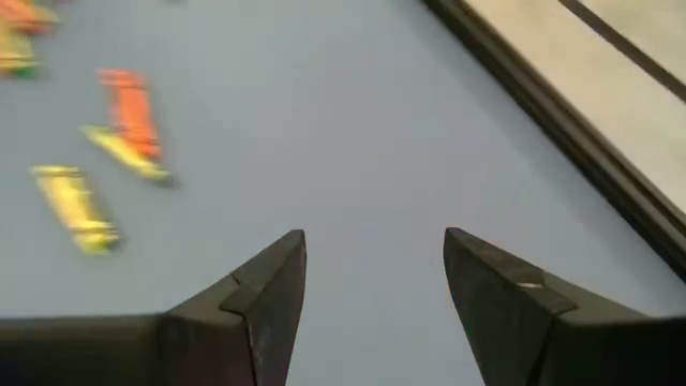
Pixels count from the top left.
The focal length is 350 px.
Prompt: Before grasping the yellow crayon @ <99, 134>, should you move the gripper right?
Response: no

Prompt: Measured only along the gripper's pointing direction, how far away from the fingertips is the yellow crayon @ <99, 134>?
Response: ~7.4 inches

